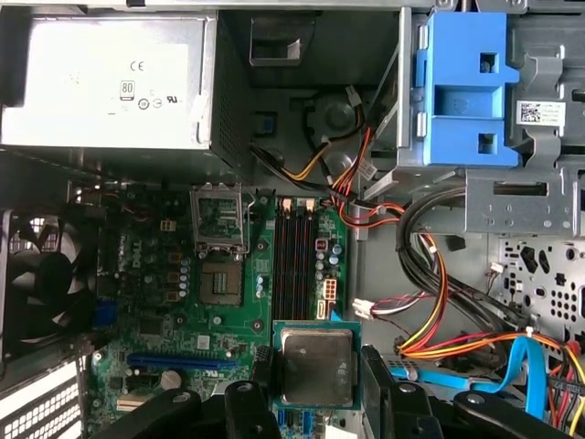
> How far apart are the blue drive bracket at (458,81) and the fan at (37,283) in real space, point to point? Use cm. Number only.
28.7
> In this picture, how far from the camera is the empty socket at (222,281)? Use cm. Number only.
34.5
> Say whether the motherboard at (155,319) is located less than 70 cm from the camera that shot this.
yes
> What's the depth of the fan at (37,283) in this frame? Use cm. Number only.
24.1
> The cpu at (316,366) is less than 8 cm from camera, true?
no
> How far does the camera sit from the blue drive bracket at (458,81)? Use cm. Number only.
18.8
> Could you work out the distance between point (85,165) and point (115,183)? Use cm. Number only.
8.0
